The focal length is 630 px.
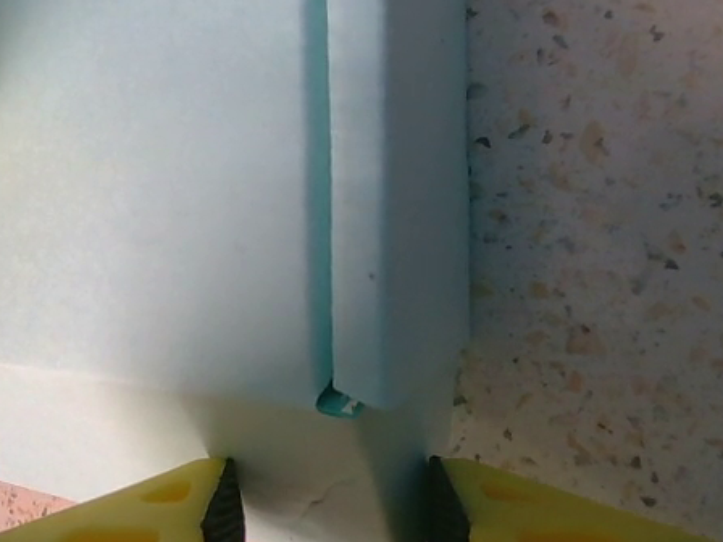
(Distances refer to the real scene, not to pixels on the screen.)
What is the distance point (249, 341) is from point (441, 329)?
0.028m

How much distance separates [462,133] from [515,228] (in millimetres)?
17

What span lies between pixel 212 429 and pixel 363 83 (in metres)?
0.049

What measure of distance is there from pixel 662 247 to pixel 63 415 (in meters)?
0.093

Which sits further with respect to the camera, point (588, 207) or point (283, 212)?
point (588, 207)

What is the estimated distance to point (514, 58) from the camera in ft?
0.321

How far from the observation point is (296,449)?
7.9cm

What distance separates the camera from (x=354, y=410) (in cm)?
7.2

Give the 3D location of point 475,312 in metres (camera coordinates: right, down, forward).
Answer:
(0.018, 0.007, 0.104)

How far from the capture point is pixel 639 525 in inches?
2.78

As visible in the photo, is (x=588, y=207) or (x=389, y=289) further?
(x=588, y=207)

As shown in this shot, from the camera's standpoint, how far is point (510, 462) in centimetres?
10.4

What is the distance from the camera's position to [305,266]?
0.070m

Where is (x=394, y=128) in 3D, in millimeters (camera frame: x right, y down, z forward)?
(4, -15, 68)

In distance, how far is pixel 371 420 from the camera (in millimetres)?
74

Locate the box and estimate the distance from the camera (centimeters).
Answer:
(131,155), 8.0 centimeters

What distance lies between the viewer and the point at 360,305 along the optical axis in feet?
0.225
